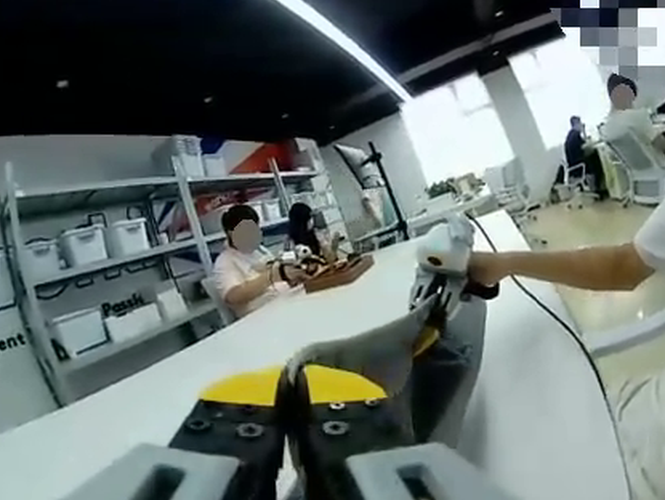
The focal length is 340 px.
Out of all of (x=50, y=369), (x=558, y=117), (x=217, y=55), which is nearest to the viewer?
(x=50, y=369)

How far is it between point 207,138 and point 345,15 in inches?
95.71

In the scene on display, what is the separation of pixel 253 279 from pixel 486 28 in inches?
205.38

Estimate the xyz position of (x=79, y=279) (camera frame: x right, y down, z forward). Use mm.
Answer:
(-2043, 297, 2198)

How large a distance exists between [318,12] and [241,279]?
6.870 feet

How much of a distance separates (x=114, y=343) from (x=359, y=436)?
95.11 inches

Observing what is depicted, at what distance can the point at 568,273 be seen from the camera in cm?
44.2

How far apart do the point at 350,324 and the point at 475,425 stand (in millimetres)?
602

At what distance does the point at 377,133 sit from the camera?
630.3cm

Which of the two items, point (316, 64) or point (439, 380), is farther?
point (316, 64)

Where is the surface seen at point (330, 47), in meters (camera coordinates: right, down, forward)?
(0.047, -2.469, 3.629)

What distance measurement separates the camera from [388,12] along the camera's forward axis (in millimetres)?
3349

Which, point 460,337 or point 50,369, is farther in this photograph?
point 50,369

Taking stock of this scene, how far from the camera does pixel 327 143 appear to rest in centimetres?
647.4

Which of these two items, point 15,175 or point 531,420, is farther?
point 15,175

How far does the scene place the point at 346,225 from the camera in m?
5.87

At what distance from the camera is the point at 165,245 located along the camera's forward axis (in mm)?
2401

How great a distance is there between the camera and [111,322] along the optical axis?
6.524 feet

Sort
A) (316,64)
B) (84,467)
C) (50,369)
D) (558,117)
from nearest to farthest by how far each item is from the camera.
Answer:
(84,467), (50,369), (316,64), (558,117)

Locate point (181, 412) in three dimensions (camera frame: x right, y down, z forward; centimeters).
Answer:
(-30.5, 35.6, 61.0)

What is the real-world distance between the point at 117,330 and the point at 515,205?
194.89 inches

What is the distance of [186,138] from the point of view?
2896 mm

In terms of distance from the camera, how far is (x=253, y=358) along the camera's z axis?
34.32 inches
